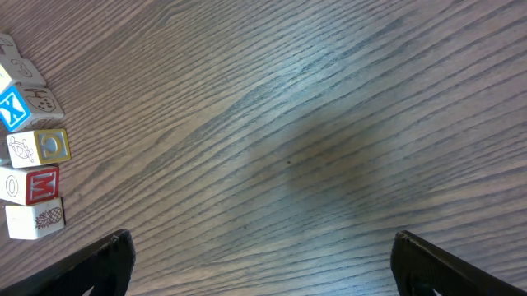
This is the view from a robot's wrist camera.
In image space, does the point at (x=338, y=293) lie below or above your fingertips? In the image, the point at (x=338, y=293) is below the fingertips.
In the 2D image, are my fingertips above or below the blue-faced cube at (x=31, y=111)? The fingertips appear below the blue-faced cube at (x=31, y=111) in the 2D image.
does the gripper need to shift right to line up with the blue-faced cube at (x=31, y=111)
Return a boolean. false
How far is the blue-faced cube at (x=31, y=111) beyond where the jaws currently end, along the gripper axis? 13.9 centimetres ahead.
